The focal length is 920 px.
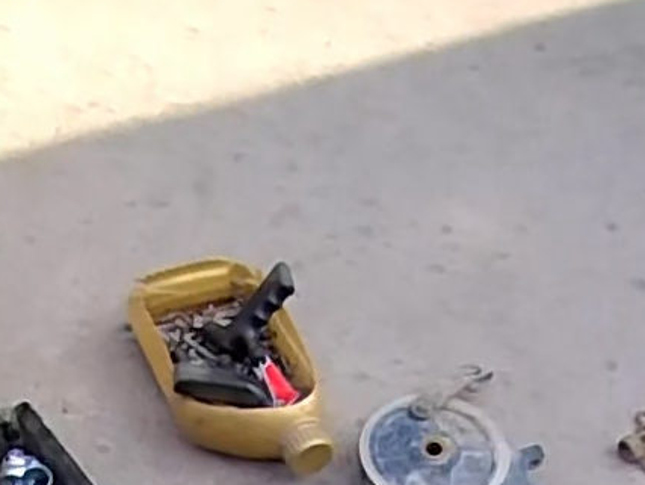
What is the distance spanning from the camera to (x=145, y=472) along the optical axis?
78.1 centimetres

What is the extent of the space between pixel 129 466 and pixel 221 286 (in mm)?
197

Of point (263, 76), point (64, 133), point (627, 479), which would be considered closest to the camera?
point (627, 479)

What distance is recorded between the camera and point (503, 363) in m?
0.845

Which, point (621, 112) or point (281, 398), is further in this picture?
point (621, 112)

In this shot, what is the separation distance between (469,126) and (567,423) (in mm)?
369

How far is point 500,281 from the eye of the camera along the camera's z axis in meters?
0.919

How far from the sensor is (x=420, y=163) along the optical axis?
1013mm

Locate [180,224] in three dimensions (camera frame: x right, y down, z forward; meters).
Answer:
(-0.154, -0.019, 0.988)

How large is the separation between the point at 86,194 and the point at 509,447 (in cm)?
54.8

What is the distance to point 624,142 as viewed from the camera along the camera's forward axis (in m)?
1.001

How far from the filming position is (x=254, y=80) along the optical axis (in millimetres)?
1332

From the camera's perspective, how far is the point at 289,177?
1.040m

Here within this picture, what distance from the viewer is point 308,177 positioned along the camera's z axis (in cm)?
105.0

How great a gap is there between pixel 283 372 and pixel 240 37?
58.5cm

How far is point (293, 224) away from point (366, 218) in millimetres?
78

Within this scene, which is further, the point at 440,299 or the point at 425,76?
the point at 425,76

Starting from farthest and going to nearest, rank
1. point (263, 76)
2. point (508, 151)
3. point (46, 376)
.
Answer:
point (263, 76)
point (508, 151)
point (46, 376)

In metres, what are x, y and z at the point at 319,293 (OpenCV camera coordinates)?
(-0.003, 0.051, 0.912)

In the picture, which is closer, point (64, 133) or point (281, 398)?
point (281, 398)

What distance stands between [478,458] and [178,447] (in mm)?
260

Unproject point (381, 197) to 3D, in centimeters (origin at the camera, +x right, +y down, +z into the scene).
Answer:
(6.3, -4.8, 99.0)

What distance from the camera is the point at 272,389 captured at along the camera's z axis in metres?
0.808
